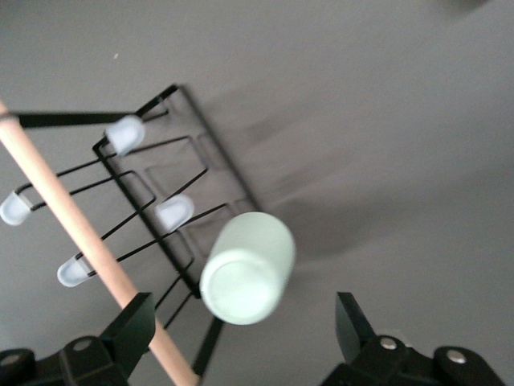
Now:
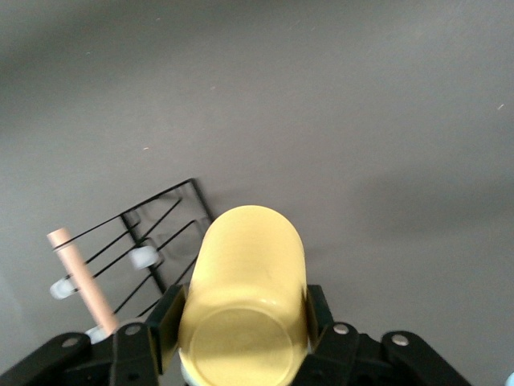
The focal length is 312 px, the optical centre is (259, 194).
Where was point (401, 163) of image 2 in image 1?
[441, 17]
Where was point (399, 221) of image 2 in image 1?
[445, 96]
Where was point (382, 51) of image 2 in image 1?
out of view
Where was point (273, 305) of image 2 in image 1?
moved
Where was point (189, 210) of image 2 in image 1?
[181, 127]
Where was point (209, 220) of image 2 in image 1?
[208, 138]
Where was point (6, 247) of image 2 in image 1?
out of view
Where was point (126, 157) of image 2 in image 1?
[93, 71]
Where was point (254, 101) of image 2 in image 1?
out of view
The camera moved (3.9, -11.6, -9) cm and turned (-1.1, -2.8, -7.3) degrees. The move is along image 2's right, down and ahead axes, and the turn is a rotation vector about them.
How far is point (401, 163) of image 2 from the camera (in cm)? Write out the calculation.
Match in image 1: (441, 17)
Lens distortion: small
With the camera's turn undone = (441, 17) rotated by (1.1, 2.8, 7.3) degrees = (487, 30)
Disparity in y = 30 - 163 = -133 px
Pixels from centre = 30 - 194 = -164 px
Depth = (focal length * move down - pixels from centre * move ahead) / disparity = (312 * (-11.6) - (-164) * (-9)) / (-133) = (-3619.2 - 1476) / (-133) = -5095.2 / (-133) = 38.3 cm
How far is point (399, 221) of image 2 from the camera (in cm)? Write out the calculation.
Match in image 1: (445, 96)
Lens distortion: small
With the camera's turn undone = (445, 96) rotated by (1.1, 2.8, 7.3) degrees = (479, 113)
Disparity in y = 113 - 221 = -108 px
Pixels from centre = 113 - 194 = -81 px
Depth = (focal length * move down - pixels from centre * move ahead) / disparity = (312 * (-11.6) - (-81) * (-9)) / (-108) = (-3619.2 - 729) / (-108) = -4348.2 / (-108) = 40.3 cm
